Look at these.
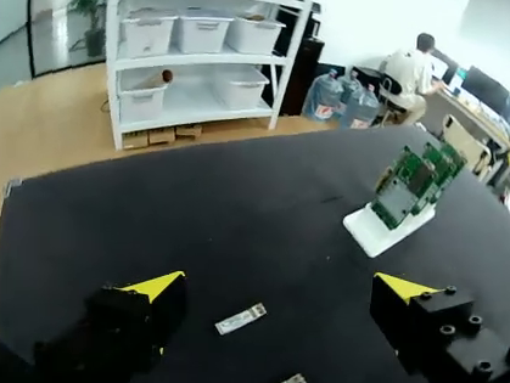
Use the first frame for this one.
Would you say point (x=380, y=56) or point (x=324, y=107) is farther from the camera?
point (x=380, y=56)
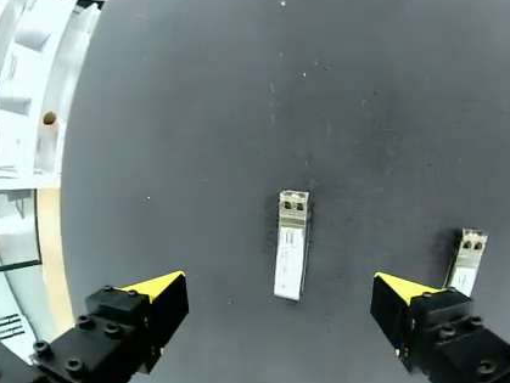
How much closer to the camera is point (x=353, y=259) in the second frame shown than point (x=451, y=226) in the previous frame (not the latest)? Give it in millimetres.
304
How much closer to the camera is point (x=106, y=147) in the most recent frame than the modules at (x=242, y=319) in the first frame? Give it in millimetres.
46
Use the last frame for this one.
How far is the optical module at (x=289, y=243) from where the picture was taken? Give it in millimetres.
128
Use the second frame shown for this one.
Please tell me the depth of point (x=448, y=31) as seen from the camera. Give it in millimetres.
90
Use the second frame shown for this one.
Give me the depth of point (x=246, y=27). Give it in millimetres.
143
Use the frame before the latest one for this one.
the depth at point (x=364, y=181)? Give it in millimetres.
472
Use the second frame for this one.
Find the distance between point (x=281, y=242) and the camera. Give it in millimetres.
129
